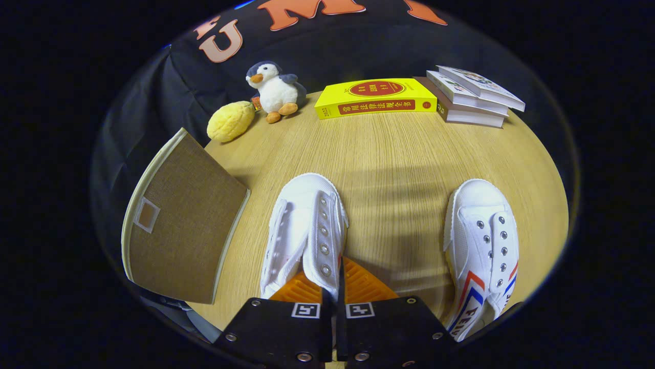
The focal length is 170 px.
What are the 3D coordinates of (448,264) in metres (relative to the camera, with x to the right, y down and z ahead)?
(0.116, 0.084, 0.123)

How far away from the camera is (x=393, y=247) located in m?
0.16

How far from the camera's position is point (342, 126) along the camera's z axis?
31.3 cm

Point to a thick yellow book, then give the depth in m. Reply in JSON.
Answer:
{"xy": [376, 97], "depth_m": 0.286}

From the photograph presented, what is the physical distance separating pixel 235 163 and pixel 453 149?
17.85 inches

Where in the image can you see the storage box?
(179, 225)

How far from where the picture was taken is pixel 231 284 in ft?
0.58

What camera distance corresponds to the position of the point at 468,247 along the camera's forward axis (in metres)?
0.09

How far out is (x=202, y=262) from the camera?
167 millimetres

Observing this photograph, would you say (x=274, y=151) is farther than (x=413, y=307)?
Yes

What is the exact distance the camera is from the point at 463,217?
11.4cm

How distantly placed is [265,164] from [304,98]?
27.7 centimetres

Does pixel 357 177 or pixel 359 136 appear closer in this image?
pixel 357 177

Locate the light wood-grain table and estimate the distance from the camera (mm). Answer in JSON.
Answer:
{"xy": [399, 148], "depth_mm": 236}

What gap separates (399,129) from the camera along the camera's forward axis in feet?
0.86

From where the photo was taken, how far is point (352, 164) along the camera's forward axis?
244 millimetres

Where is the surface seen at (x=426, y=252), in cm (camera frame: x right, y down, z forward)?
(9.7, 7.3, 14.4)

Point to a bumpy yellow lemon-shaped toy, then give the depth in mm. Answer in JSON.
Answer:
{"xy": [230, 121], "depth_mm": 386}

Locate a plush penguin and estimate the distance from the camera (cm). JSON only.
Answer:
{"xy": [275, 91], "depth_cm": 35.2}

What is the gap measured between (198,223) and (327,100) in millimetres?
371

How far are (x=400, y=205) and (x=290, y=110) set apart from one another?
14.90 inches

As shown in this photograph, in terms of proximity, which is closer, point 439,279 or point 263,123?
point 439,279
